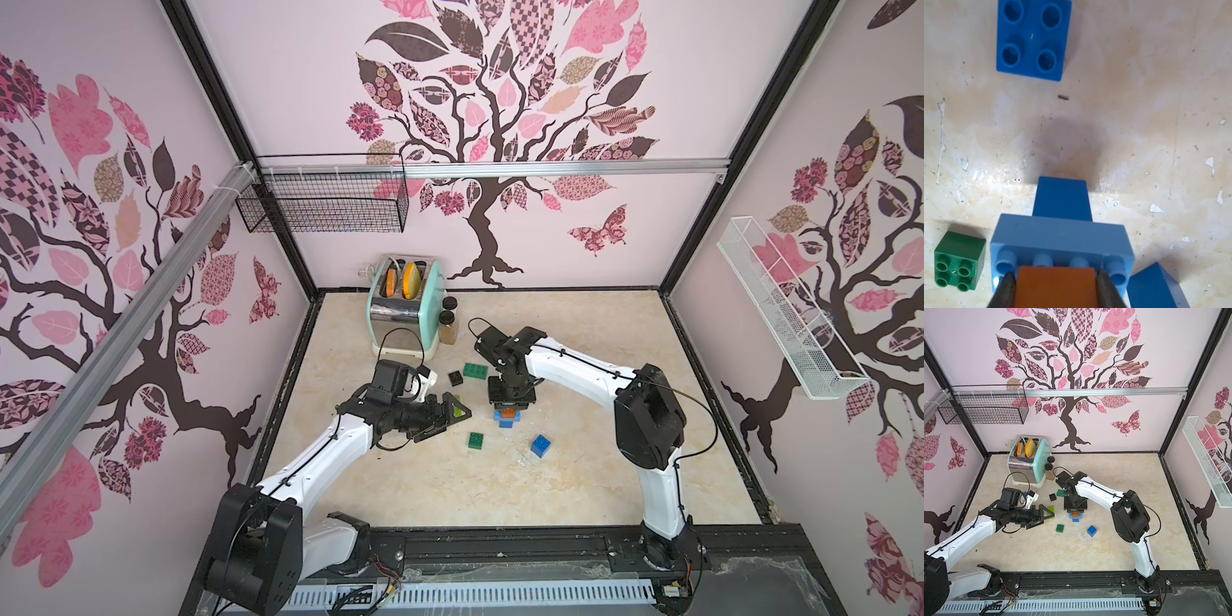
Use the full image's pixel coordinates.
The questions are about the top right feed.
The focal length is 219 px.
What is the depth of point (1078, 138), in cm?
13.6
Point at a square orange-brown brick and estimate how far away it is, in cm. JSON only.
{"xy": [1055, 300], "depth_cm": 7.7}
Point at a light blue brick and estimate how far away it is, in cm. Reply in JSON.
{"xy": [1059, 238], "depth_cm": 10.2}
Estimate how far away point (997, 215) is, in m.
0.16
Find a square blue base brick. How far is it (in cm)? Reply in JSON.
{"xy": [1062, 200], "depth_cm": 13.1}
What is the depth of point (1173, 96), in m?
0.12
